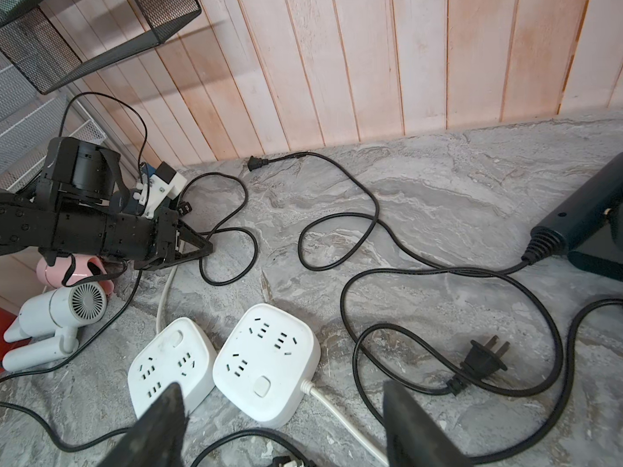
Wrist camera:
**Question:** is point [208, 42] more distant from the lens than point [405, 403]
**Answer:** Yes.

**Question:** If I'm looking through this camera, how far away is point [343, 298]?
**Answer:** About 13.8 inches.

**Question:** Range to point [154, 240]?
**Answer:** About 14.8 inches.

**Question:** Distance of point [552, 139] from the lens?
**Answer:** About 16.0 inches.

**Question:** How far away from the viewer does point [15, 2] sit?
**Answer:** About 17.0 inches.

**Question:** Give the 3D distance separating point [552, 139] and point [15, 2].
**Answer:** About 32.4 inches.

**Question:** How far is point [135, 323] from where the picture was taken?
**Answer:** About 17.1 inches.

